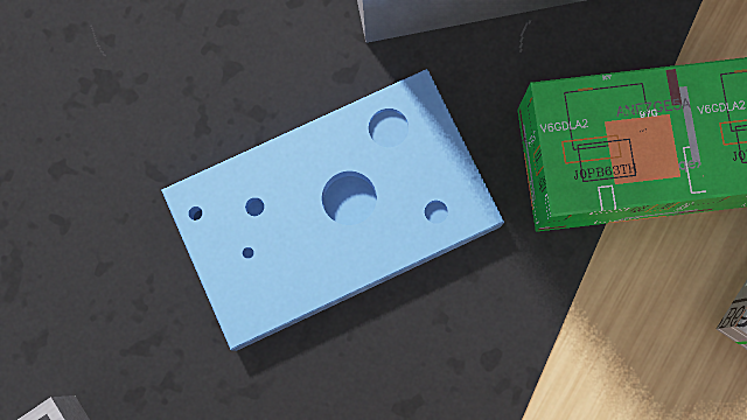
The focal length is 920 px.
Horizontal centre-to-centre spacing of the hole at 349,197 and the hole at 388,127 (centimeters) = 3
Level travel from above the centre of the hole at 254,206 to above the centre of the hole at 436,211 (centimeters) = 6
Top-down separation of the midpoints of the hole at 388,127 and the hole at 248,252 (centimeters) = 7
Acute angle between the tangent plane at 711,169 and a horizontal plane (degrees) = 0
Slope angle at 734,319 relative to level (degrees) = 89
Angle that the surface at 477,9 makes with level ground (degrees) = 90
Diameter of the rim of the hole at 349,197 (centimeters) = 2
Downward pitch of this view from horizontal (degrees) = 80
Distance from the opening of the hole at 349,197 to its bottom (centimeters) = 1
